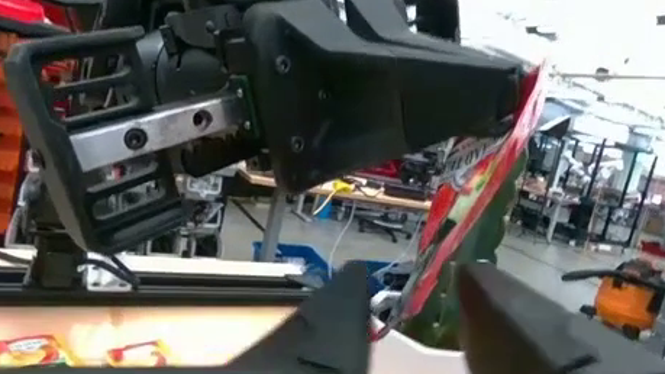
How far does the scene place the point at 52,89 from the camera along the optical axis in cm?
12.3

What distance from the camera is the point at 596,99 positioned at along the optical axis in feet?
15.52

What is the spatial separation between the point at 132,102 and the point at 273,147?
0.04m

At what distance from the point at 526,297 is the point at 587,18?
5.21 metres

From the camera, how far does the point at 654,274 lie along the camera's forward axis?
3.23m

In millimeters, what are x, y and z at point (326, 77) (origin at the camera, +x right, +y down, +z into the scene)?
(-2, -35, 150)

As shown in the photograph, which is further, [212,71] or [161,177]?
[212,71]

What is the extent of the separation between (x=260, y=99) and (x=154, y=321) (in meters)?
0.52

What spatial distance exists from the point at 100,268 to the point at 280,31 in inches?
22.51

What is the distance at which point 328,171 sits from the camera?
161 millimetres

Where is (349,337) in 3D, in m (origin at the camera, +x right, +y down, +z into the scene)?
(0.003, 0.022, 0.068)

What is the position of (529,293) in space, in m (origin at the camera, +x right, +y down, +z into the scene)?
(0.035, 0.019, 0.080)

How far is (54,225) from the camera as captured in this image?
56.8 centimetres

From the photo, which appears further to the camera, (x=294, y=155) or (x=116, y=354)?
(x=116, y=354)

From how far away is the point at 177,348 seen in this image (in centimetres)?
54.0

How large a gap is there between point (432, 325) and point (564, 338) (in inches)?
13.66

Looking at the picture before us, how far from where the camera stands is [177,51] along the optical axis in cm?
19.6

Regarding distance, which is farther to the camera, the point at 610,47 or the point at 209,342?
the point at 610,47

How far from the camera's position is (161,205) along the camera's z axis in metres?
0.15

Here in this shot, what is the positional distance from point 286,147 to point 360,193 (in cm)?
240.1

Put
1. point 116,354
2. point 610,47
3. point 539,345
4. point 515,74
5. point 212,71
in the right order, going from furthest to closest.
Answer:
1. point 610,47
2. point 116,354
3. point 212,71
4. point 515,74
5. point 539,345

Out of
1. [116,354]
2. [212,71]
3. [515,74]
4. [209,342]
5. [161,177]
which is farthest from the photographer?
[209,342]

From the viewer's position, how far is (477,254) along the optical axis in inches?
15.17
